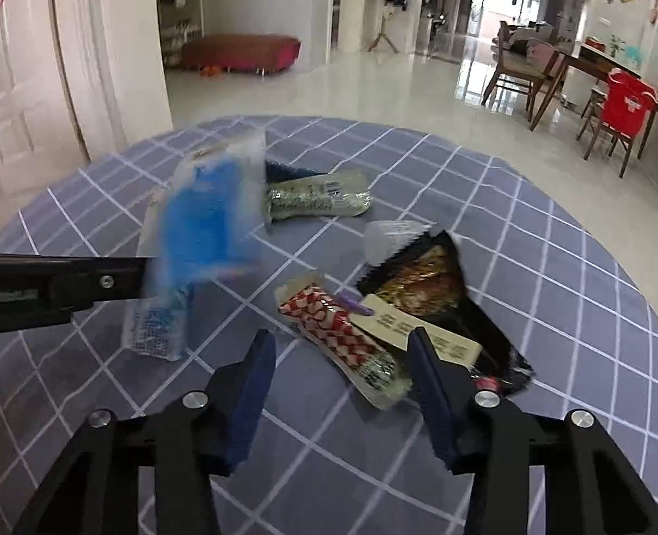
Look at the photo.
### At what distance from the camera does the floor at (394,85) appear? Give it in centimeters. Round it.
258 cm

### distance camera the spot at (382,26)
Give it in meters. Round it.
3.25 m

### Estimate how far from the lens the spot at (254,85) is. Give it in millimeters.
2455 mm

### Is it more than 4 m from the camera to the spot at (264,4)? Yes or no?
no

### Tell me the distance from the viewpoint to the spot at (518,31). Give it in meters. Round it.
2.96 m

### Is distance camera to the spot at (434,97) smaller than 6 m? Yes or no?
yes

